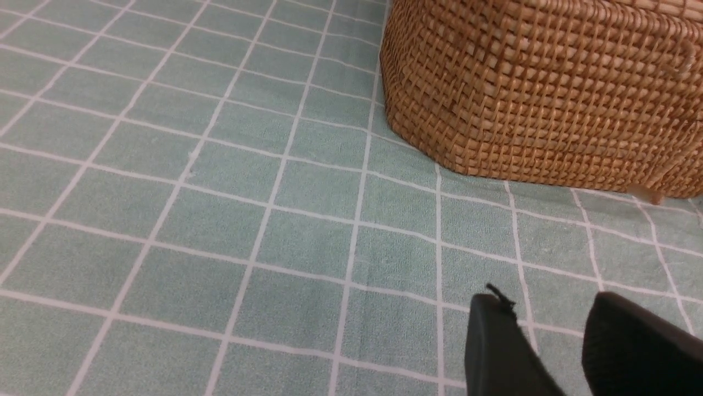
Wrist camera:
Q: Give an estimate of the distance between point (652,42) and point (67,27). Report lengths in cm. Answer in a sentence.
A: A string stretched from point (652,42) to point (67,27) would measure 35.7 centimetres.
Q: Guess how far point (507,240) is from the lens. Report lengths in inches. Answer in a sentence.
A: The estimated depth of point (507,240) from the camera is 11.3 inches.
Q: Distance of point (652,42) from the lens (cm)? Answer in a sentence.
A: Point (652,42) sits 25.8 centimetres from the camera.
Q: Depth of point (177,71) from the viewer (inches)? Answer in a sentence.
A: The z-distance from the camera to point (177,71) is 12.9 inches.
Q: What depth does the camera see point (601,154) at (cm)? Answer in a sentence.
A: The camera is separated from point (601,154) by 31.2 centimetres.
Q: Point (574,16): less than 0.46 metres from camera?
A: yes
